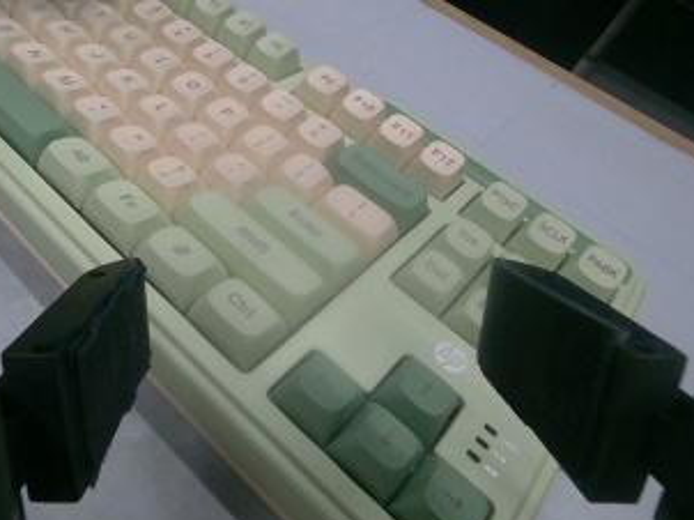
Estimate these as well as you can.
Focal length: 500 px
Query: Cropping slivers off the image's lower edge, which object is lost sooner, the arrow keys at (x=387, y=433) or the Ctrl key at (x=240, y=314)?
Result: the arrow keys
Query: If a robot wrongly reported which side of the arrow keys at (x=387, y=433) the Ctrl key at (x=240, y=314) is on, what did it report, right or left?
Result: right
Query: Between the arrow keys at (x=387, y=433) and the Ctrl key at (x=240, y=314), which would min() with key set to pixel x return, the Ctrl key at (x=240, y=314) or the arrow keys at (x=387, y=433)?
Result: the Ctrl key
